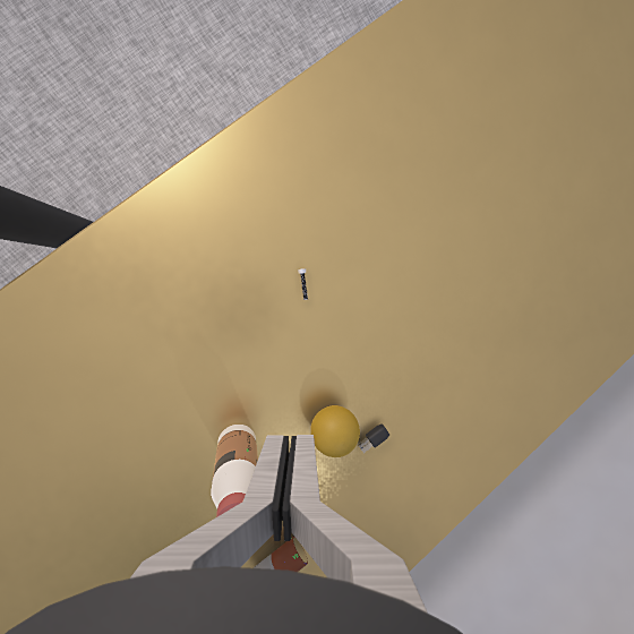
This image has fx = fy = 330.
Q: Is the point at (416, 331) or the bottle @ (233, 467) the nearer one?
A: the bottle @ (233, 467)
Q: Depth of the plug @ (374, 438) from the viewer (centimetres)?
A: 40.7 centimetres
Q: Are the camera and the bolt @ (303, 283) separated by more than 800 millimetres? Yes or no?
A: no
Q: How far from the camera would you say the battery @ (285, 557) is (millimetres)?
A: 384 millimetres
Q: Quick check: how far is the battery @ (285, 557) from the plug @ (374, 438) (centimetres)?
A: 17.1 centimetres
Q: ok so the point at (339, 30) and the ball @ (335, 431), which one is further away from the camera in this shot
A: the point at (339, 30)
